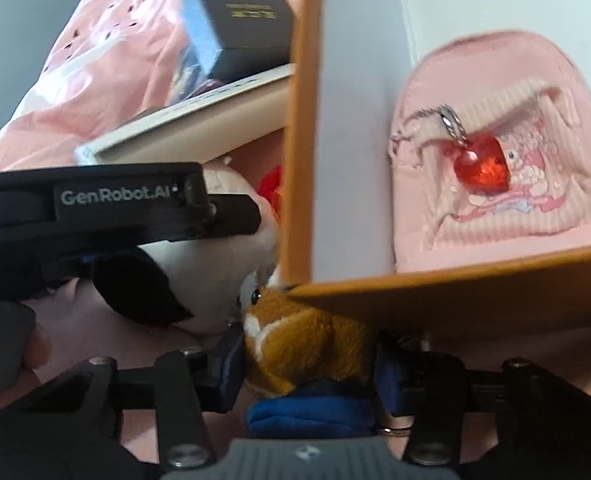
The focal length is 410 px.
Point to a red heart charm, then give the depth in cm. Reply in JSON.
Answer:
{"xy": [480, 163], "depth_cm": 14.2}

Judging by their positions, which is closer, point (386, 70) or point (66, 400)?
point (66, 400)

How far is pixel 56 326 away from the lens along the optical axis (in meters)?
0.177

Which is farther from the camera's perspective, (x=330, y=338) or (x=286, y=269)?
(x=330, y=338)

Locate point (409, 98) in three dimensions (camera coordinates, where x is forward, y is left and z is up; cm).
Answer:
(17.8, -5.1, 6.4)

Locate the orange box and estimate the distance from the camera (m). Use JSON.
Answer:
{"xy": [540, 284], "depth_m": 0.079}

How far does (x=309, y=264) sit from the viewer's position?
0.338 feet

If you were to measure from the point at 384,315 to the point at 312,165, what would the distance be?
0.045 meters

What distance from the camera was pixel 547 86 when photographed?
12.7 cm

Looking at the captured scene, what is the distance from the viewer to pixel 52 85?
1.203 ft

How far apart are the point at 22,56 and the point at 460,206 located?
5.511 ft

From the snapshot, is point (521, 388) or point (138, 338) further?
point (138, 338)

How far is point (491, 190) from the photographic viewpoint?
0.138 meters

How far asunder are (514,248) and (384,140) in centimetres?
7.0

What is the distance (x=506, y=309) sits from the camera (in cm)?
9.6

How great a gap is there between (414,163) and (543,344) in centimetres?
8.6

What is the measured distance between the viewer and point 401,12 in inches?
9.87

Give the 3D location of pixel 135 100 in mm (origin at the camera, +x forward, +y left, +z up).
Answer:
(348, 147, 127)

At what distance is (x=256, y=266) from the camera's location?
183mm
